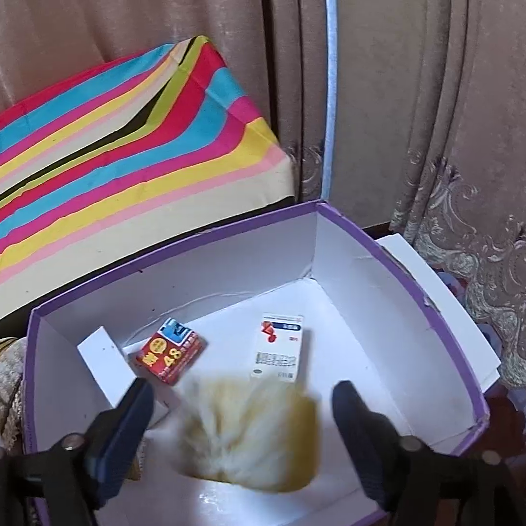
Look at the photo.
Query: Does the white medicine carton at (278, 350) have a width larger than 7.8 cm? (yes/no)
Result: no
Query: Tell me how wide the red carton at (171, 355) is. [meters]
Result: 0.050 m
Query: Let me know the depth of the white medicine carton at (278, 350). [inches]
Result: 10.4 in
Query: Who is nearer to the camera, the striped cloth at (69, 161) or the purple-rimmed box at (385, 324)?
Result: the purple-rimmed box
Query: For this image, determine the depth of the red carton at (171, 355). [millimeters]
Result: 284 mm
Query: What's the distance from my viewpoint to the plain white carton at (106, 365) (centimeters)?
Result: 24.2 cm
